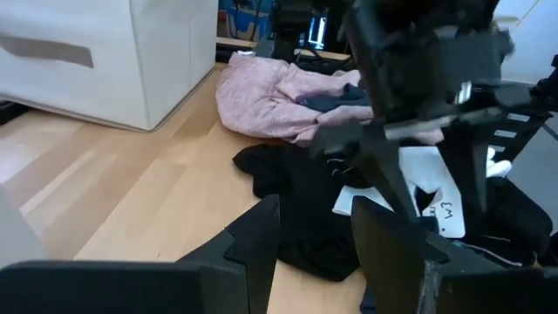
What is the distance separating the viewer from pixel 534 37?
2797mm

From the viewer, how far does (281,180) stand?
0.35 meters

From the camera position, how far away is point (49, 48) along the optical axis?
0.37 m

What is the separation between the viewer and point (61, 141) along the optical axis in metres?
0.40

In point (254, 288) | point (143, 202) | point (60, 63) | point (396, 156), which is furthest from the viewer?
point (60, 63)

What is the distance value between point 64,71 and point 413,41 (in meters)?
0.44

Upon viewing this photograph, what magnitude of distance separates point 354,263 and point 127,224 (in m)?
0.24

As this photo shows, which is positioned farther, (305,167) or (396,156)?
(305,167)

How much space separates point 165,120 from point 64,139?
14.1 centimetres

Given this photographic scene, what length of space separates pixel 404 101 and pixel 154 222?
0.27m

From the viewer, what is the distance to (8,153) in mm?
370

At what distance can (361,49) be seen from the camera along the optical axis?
0.23m

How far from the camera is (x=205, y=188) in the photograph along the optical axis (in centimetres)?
35.0

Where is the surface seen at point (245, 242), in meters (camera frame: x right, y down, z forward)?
(-0.009, 0.020, 0.067)

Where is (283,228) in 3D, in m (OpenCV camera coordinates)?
(0.002, 0.070, 0.290)

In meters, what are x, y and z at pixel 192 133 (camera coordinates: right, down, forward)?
(-0.139, -0.041, 0.440)

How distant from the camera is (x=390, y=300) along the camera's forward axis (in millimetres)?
72

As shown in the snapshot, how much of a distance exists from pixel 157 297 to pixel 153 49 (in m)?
0.41

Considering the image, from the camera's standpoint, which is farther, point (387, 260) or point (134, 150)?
point (134, 150)

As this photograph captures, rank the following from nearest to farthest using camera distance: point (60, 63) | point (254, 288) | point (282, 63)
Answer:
point (254, 288), point (60, 63), point (282, 63)

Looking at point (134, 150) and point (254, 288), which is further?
point (134, 150)

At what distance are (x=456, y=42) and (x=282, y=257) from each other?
226 millimetres

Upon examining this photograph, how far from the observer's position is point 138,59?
358mm
